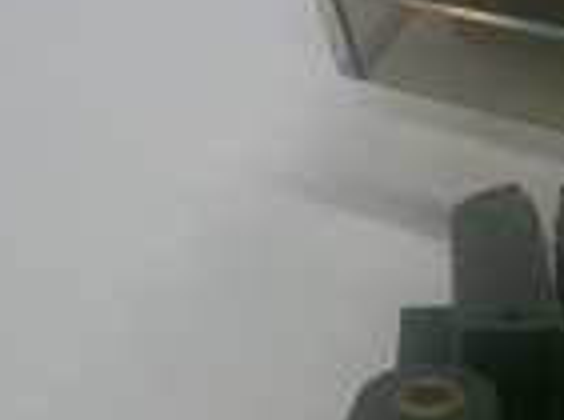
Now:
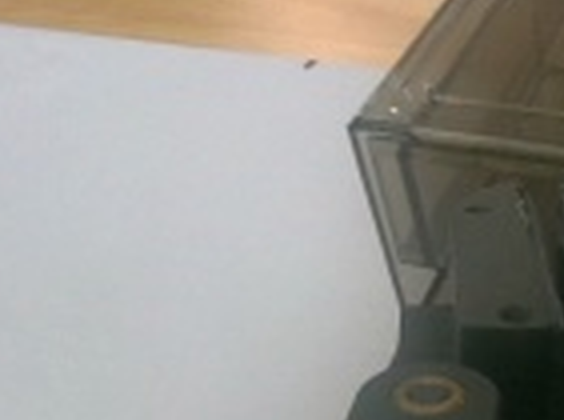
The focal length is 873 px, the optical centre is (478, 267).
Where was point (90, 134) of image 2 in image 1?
out of view
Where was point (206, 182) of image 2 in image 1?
out of view
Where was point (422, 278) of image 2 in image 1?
out of view
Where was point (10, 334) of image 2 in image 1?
out of view
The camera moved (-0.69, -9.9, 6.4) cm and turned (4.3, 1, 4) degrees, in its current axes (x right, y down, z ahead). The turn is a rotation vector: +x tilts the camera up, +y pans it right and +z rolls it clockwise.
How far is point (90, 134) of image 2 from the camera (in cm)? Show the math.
In image 1: out of view, so can't triangulate
Depth ≈ 33.3 cm
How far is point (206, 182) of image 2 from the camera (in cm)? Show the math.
In image 1: out of view, so can't triangulate
Depth ≈ 30.5 cm
